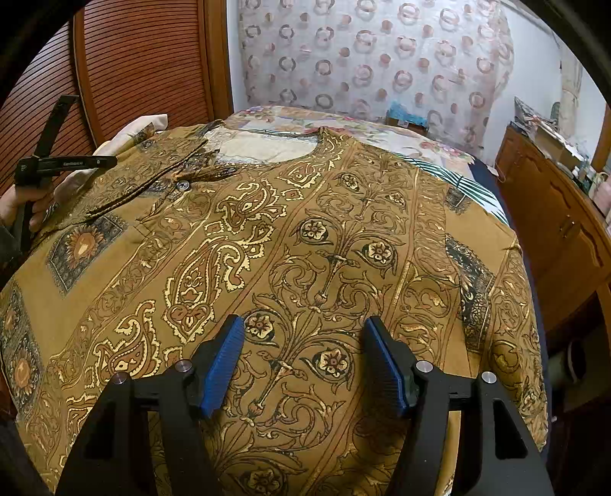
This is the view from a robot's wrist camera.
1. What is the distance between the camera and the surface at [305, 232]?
Estimated at 6 in.
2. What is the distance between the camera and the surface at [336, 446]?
Estimated at 3 in.
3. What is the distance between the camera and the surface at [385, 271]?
Estimated at 6 in.
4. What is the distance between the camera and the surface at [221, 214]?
Estimated at 7 in.
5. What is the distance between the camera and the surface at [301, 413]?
Estimated at 4 in.
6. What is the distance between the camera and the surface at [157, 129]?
Estimated at 14 in.
